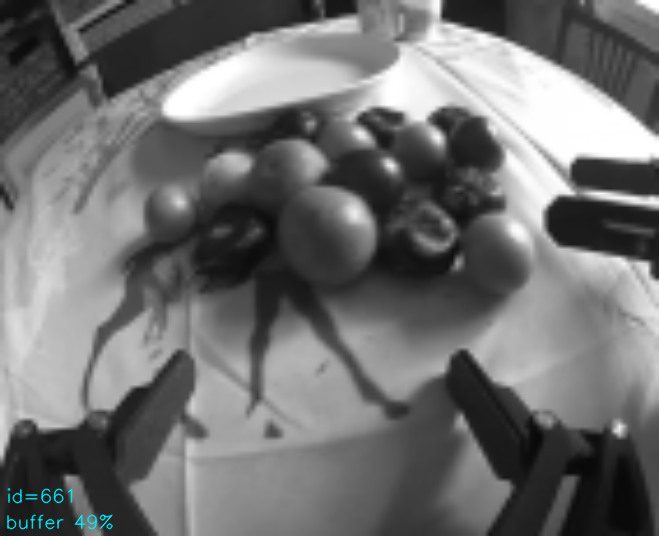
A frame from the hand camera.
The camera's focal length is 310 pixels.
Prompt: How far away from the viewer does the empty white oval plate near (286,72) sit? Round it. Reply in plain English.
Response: It's roughly 32 cm from the lens.

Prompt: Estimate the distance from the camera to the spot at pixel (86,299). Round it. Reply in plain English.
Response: About 17 cm.

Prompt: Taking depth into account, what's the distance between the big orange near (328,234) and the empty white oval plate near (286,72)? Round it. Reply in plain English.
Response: 31 cm

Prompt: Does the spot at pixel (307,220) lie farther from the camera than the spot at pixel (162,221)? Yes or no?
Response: no

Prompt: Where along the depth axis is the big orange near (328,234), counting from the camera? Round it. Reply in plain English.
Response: 12 cm, roughly.

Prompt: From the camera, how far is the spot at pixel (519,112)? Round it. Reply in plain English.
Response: I'd say 22 cm.

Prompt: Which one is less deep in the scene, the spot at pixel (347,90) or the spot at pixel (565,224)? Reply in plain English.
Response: The spot at pixel (565,224) is closer.

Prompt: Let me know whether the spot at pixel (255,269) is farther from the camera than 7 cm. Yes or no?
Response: yes

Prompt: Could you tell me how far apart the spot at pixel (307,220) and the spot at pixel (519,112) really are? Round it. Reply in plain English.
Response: ~24 cm

